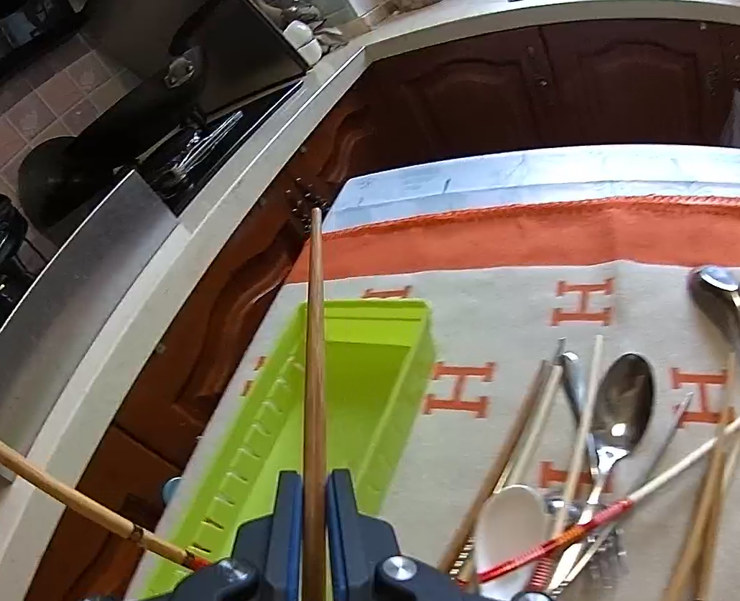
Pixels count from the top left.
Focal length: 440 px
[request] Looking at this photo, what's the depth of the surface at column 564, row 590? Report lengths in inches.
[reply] Depth: 7.0in.
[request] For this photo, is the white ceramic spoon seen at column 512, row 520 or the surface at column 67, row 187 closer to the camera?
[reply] Pretty sure it's the white ceramic spoon seen at column 512, row 520.
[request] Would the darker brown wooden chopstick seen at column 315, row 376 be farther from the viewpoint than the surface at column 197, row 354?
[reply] no
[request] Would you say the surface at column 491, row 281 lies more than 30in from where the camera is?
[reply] no
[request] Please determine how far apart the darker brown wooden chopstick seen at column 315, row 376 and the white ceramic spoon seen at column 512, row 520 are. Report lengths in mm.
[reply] About 144mm.
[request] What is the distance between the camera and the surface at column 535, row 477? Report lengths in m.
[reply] Looks like 0.232m.
